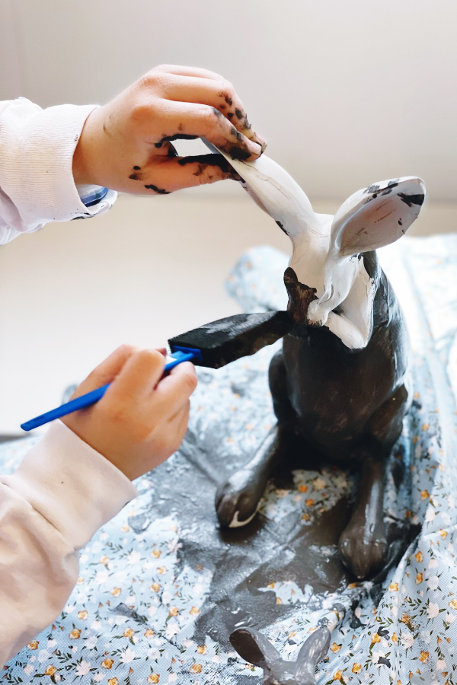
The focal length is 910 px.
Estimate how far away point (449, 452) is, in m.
0.682
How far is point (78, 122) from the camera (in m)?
0.593
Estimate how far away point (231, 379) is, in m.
0.822
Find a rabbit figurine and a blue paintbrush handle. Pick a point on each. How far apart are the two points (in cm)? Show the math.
Rabbit figurine: pixel (334, 347), depth ≈ 60.5 cm
Blue paintbrush handle: pixel (94, 396), depth ≈ 53.4 cm
Offset across the image ≈ 15.2 cm
Depth offset = 60.5 − 53.4 = 7.1 cm
Total distance = √(offset across the image² + depth offset²) = √(15.2² + 7.1²) = 16.8 cm
